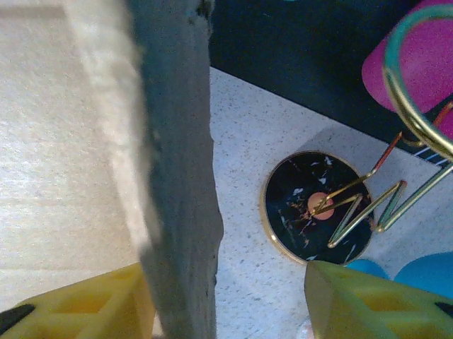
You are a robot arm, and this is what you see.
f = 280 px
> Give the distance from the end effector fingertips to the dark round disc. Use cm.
29.7 centimeters.
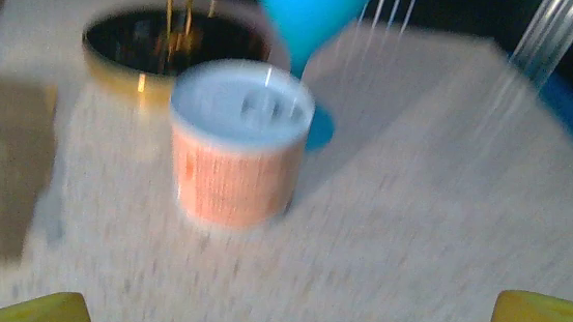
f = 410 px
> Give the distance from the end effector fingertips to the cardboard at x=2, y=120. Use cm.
25.7 centimeters.
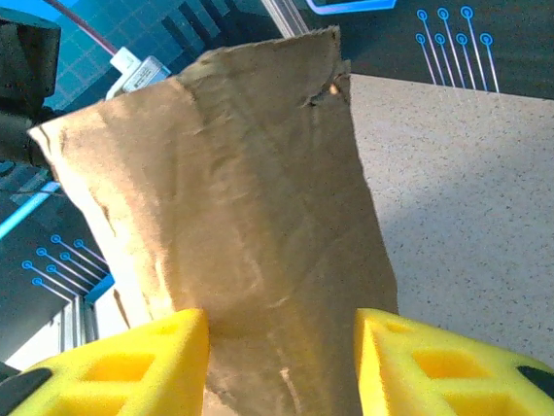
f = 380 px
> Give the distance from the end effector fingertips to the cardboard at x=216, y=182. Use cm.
3.9 centimeters.
